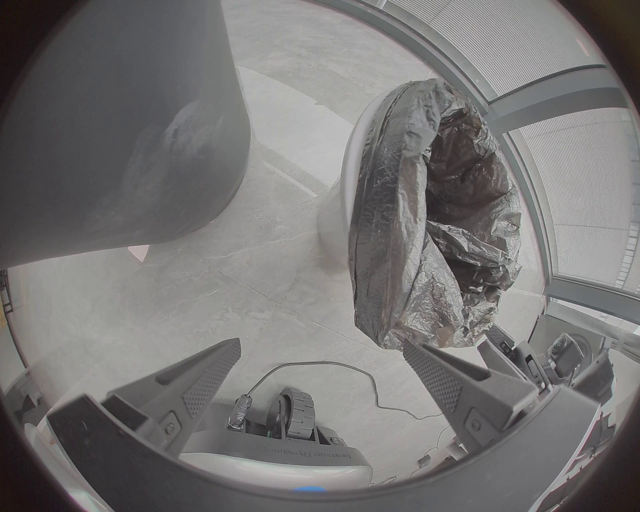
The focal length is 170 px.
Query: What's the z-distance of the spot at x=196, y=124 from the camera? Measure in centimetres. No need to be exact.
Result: 10 centimetres
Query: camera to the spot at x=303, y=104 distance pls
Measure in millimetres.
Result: 293 millimetres
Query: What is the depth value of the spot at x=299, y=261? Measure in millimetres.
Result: 333 millimetres
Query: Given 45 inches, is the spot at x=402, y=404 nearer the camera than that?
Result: Yes
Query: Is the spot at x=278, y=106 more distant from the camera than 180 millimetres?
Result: Yes
